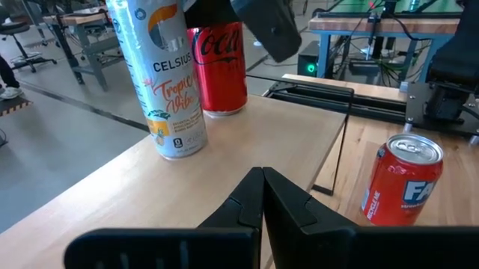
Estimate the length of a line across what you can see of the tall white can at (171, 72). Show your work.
Real size ≈ 5.4 cm
Endpoints: (133, 81), (193, 68)
Size in pixels = sqrt((193 - 133)^2 + (81 - 68)^2) = 61 px
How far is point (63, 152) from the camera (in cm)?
203.2
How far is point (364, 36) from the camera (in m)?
1.377
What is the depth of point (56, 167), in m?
1.879
